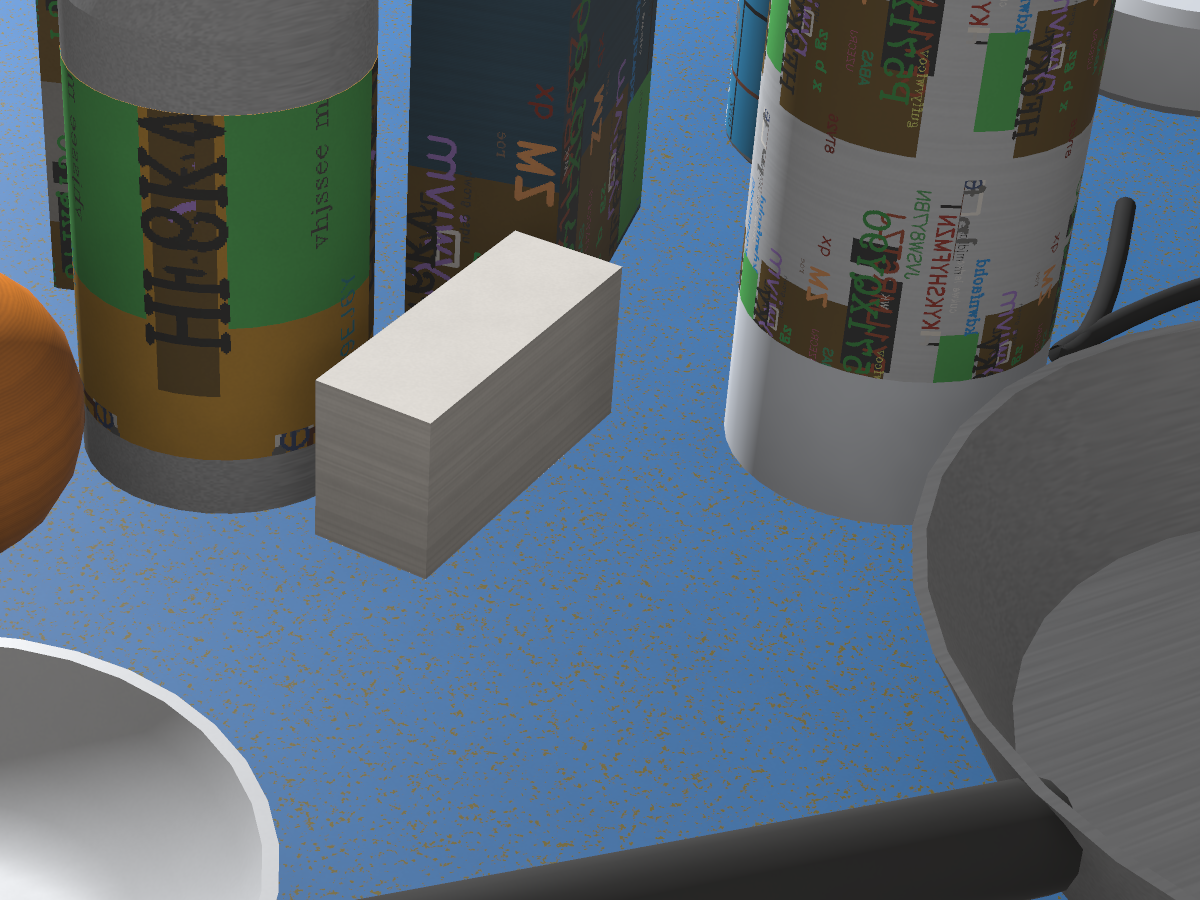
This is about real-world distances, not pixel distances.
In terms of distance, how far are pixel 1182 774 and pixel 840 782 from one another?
71 mm

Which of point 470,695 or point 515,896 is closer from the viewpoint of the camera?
point 515,896

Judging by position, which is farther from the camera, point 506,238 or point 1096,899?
point 506,238

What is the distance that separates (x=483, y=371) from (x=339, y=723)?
0.09 metres

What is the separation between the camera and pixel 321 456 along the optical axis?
1.856ft

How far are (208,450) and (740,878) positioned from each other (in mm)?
209

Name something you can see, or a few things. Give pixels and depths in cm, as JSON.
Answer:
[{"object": "block", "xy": [464, 402], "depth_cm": 55.5}]

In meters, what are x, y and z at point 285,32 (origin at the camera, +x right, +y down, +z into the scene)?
(-0.065, -0.087, 0.522)

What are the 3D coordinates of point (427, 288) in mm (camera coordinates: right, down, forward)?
(-44, -41, 639)

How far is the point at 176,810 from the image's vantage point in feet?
1.55

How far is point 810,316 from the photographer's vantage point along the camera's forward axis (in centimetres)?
57.5

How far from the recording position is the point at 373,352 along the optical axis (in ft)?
1.86

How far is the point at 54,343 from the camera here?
1.780 feet

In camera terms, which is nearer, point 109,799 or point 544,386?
point 109,799

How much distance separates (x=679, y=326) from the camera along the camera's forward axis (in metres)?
0.67

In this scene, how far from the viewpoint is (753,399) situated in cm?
60.1

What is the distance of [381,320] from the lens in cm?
66.0

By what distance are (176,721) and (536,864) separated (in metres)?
0.07
